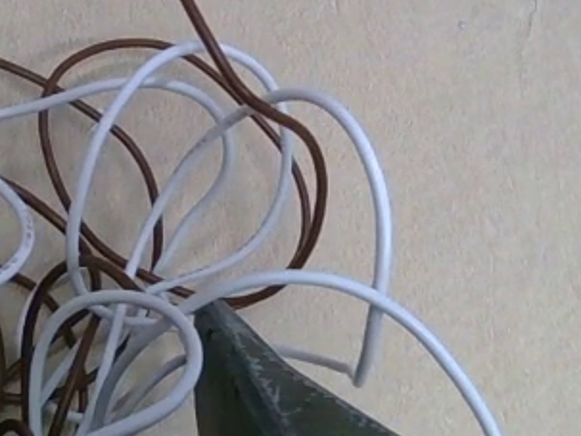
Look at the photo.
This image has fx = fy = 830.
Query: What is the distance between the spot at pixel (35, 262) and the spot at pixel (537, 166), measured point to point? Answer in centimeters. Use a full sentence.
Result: The 3D distance between the spot at pixel (35, 262) and the spot at pixel (537, 166) comes to 15 cm.
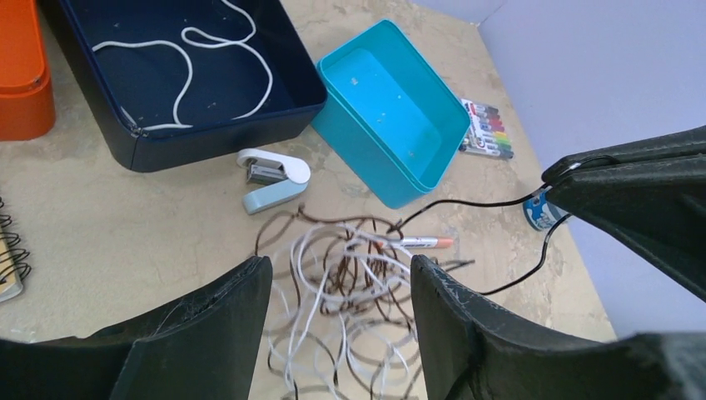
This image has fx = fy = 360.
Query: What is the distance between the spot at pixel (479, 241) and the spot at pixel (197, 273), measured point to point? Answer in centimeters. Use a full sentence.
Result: The 3D distance between the spot at pixel (479, 241) and the spot at pixel (197, 273) comes to 37 cm.
